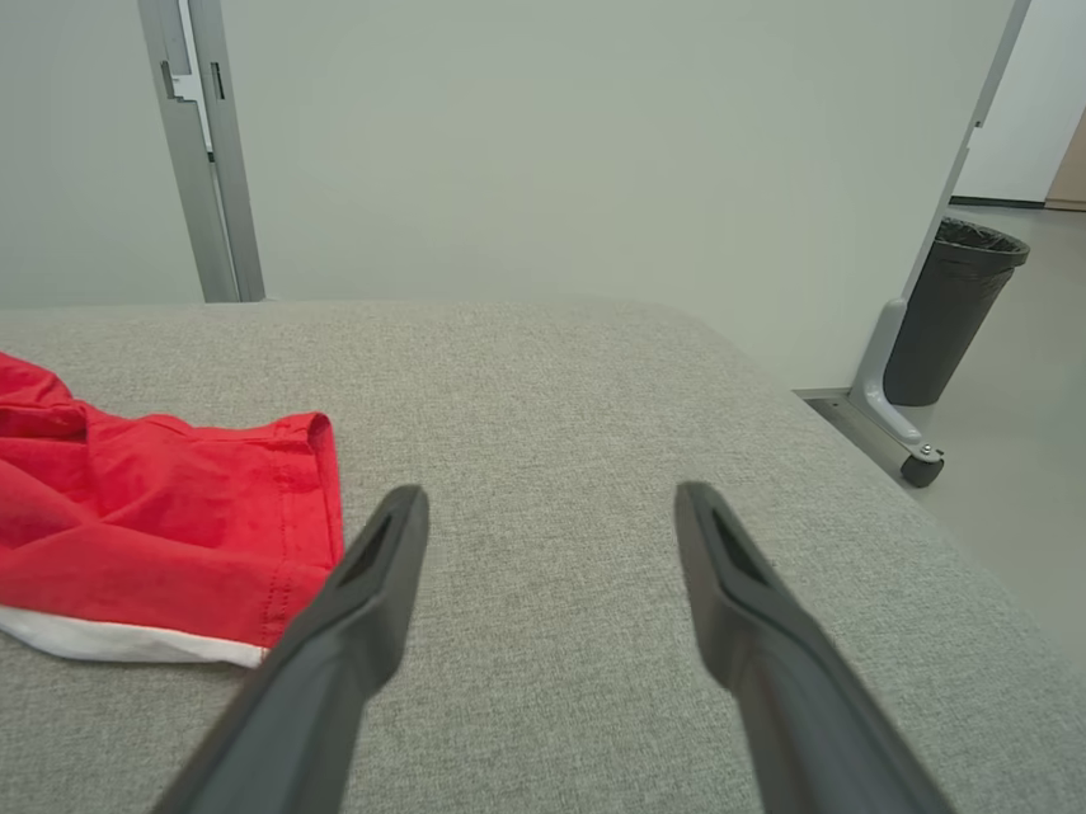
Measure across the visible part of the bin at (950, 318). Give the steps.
True span ≈ 34.1 cm
Edges: (914, 405), (988, 228)
Apparent span = √((988 - 914)² + (405 - 228)²) = 192 px
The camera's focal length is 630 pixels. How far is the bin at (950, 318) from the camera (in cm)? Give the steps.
Depth = focal length · true span / apparent span = 630 · 34.1 / 192 = 111.9 cm
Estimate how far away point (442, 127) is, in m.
0.70
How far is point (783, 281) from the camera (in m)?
0.91
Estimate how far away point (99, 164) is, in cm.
64.5
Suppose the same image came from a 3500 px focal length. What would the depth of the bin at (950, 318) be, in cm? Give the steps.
Depth = focal length · true span / apparent span = 3500 · 34.1 / 192 = 621.6 cm
